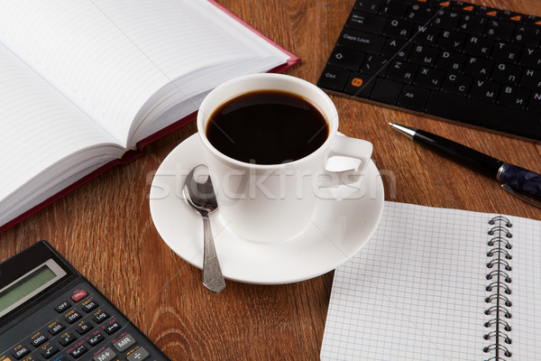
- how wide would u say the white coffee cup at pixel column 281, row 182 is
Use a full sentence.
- The white coffee cup at pixel column 281, row 182 measures 91mm across.
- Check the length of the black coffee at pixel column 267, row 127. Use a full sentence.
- At its longest, the black coffee at pixel column 267, row 127 measures roughly 70mm.
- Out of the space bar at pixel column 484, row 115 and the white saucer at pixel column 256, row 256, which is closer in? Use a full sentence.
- Between the space bar at pixel column 484, row 115 and the white saucer at pixel column 256, row 256, the one more in the foreground is the white saucer.
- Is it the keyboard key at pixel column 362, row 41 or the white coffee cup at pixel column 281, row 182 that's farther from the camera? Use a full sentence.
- Ranking the keyboard key at pixel column 362, row 41 and the white coffee cup at pixel column 281, row 182 by depth, the farther comes out as the keyboard key.
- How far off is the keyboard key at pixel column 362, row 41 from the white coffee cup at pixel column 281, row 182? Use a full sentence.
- The vector from the white coffee cup at pixel column 281, row 182 to the keyboard key at pixel column 362, row 41 has a length of 188mm.
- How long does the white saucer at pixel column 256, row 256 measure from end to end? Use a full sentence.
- The true length of the white saucer at pixel column 256, row 256, not its pixel size, is 126mm.
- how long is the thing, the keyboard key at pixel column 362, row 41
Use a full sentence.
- Based on the photo, the length of the keyboard key at pixel column 362, row 41 is estimated at 32mm.
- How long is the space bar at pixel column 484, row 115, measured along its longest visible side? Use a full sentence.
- The longest side of the space bar at pixel column 484, row 115 is approximately 78mm.
